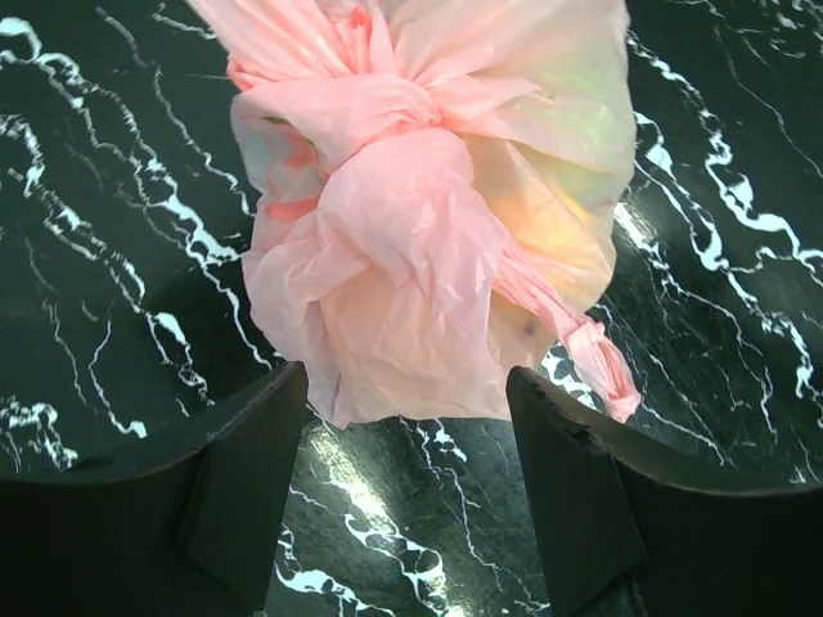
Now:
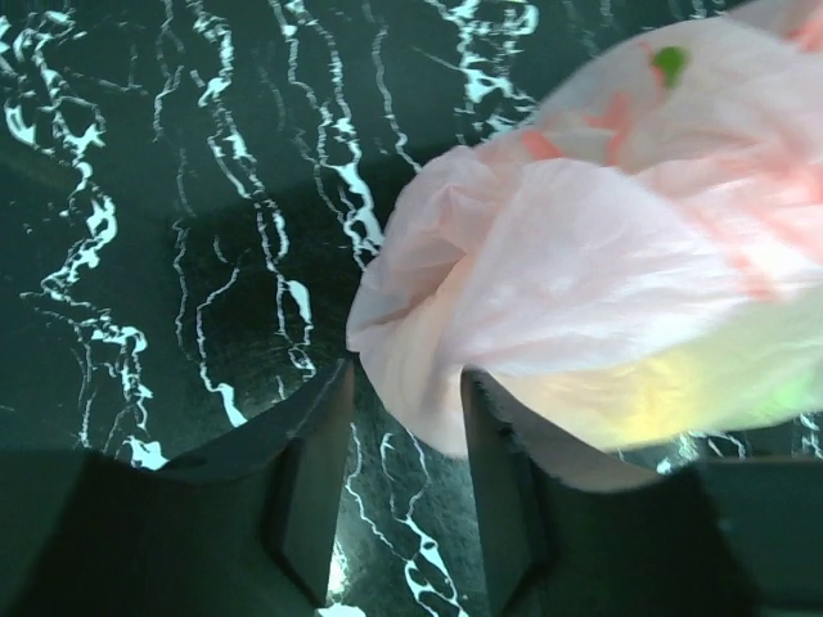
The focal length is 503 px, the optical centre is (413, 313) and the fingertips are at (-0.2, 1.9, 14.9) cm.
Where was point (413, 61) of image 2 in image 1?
[194, 87]
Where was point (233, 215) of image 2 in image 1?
[89, 278]
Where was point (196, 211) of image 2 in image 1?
[56, 286]
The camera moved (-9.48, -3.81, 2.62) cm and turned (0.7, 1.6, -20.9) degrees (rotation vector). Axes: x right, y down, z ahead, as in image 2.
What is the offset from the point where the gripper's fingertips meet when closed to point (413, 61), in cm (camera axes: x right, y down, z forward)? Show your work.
Same point in image 1: (194, 87)
Lens distortion: small
With the camera's turn undone = (194, 87) rotated by (-0.7, -1.6, 20.9) degrees = (274, 26)
Parallax in x = 274 - 413 = -139 px
Pixels from centre = 274 - 413 = -139 px
Depth = (focal length × move right - pixels from centre × move ahead) / parallax = (503 × (-9.48) - (-139) × 2.62) / (-139) = (-4768.44 - (-364.18)) / (-139) = -4404.26 / (-139) = 31.7 cm
Right of the camera ≈ 0.0 cm
Down from the camera ≈ -16.1 cm
From the fingertips = (right, down, depth) - fingertips = (0.0, -16.1, 31.7) - (-0.2, 1.9, 14.9) = (0.2, -18.0, 16.8) cm
Between the fingers? no
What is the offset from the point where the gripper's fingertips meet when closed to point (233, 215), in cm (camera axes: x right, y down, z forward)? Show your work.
Same point in image 1: (89, 278)
Lens distortion: small
With the camera's turn undone = (89, 278) rotated by (-0.7, -1.6, 20.9) degrees = (103, 166)
Parallax in x = 103 - 233 = -130 px
Pixels from centre = 103 - 413 = -310 px
Depth = (focal length × move right - pixels from centre × move ahead) / parallax = (503 × (-9.48) - (-310) × 2.62) / (-130) = (-4768.44 - (-812.2)) / (-130) = -3956.24 / (-130) = 30.4 cm
Right of the camera = (x - centre x) × depth / focal length = (233 - 413) × 30.4 / 503 = -10.9 cm
Down from the camera = (y - centre y) × depth / focal length = (215 - 313) × 30.4 / 503 = -5.9 cm
From the fingertips = (right, down, depth) - fingertips = (-10.9, -5.9, 30.4) - (-0.2, 1.9, 14.9) = (-10.7, -7.8, 15.5) cm
Between the fingers? no
